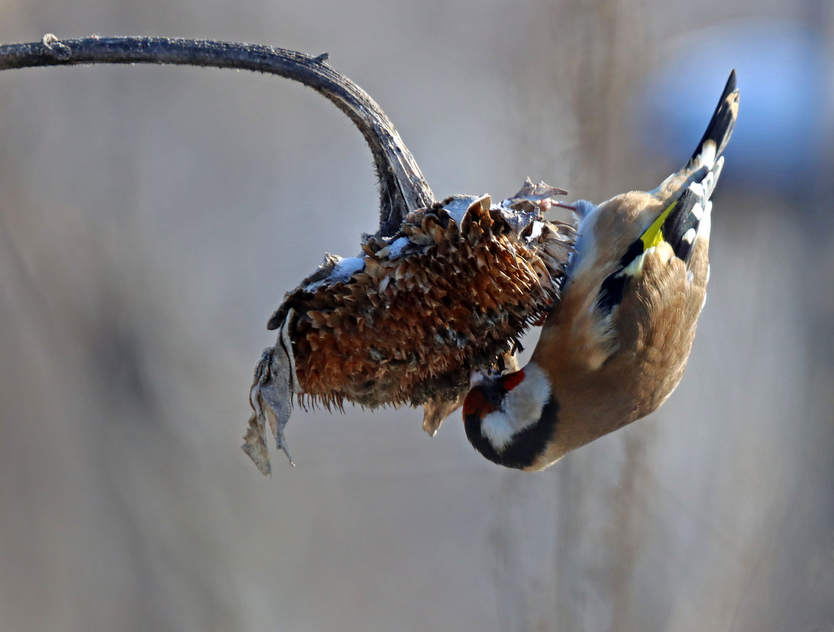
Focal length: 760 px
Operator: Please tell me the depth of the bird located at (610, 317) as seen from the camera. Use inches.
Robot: Roughly 9 in from the viewpoint.
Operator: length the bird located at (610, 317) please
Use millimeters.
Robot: Estimated 134 mm.
